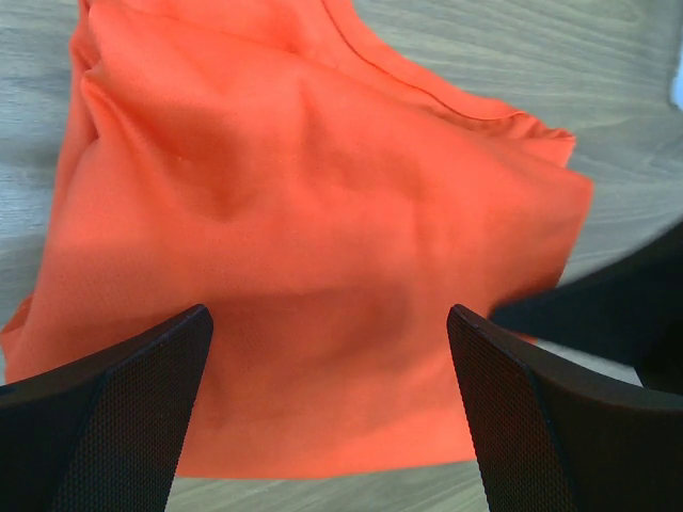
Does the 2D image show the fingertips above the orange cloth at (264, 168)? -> No.
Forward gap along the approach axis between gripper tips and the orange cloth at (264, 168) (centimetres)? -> Ignoring sideways offset, the orange cloth at (264, 168) is ahead of the fingertips along the gripper's pointing direction by 4.7 cm.
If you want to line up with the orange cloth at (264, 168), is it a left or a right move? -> With the gripper as reference, the orange cloth at (264, 168) sits to the left.
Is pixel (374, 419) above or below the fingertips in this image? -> Pixel (374, 419) appears below the fingertips in the image.
